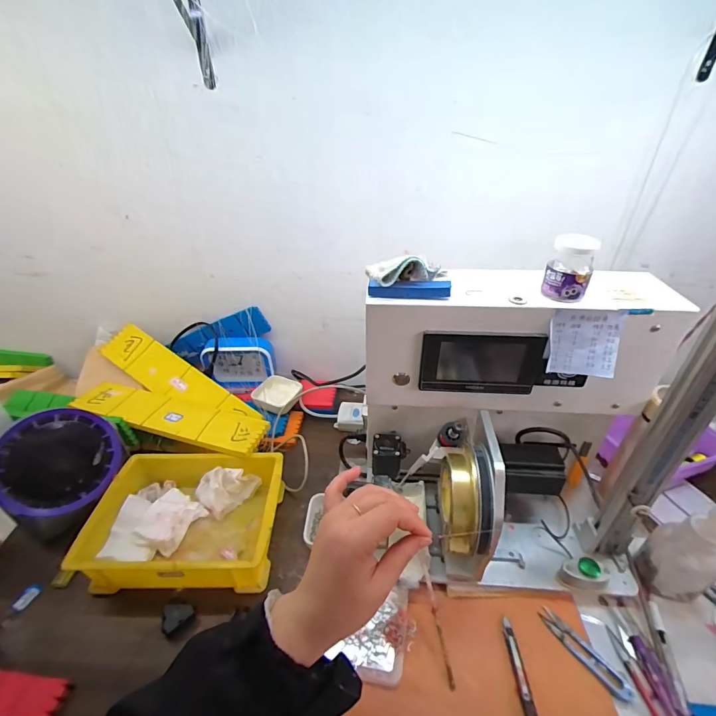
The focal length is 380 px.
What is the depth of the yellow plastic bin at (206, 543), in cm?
53.8
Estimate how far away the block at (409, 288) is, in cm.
41.8
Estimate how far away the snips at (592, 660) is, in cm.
42.9
